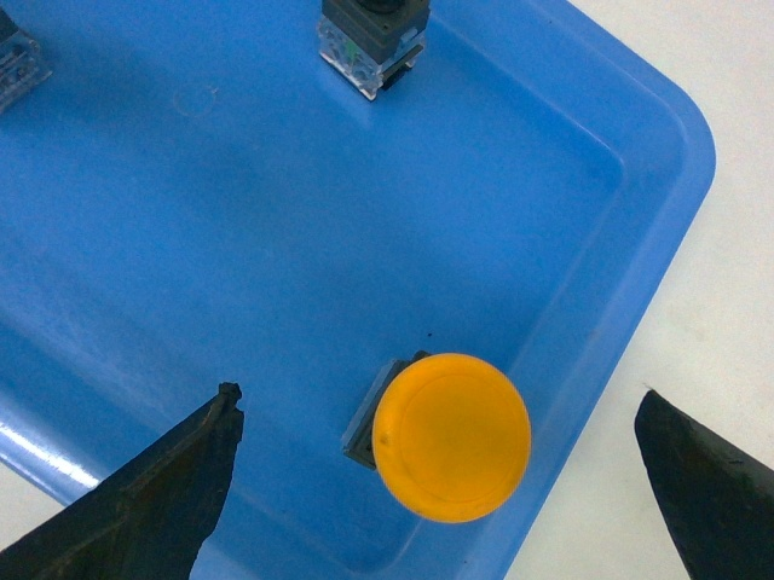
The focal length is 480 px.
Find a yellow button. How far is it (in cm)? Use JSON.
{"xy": [448, 438], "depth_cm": 10.7}
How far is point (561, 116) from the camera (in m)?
0.22
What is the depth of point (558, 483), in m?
0.19
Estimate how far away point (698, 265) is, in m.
0.22
